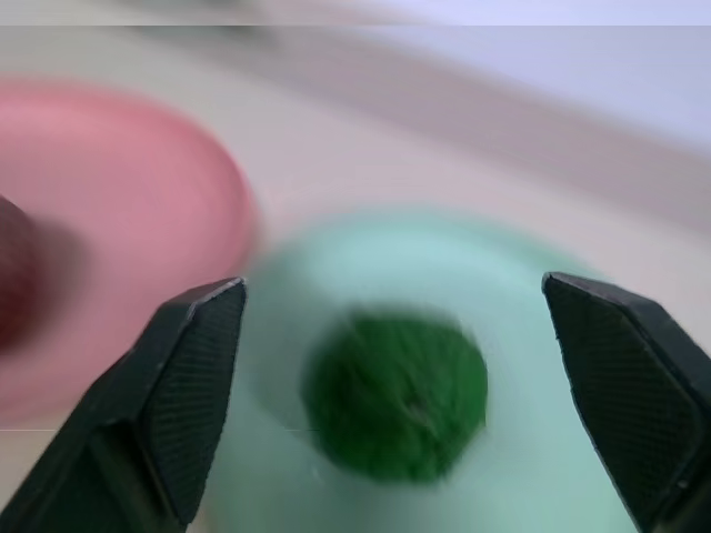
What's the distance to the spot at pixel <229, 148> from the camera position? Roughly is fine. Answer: ~26 cm
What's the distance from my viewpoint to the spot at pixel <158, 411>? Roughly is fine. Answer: ~6 cm
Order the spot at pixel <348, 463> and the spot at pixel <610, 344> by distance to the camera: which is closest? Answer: the spot at pixel <610, 344>
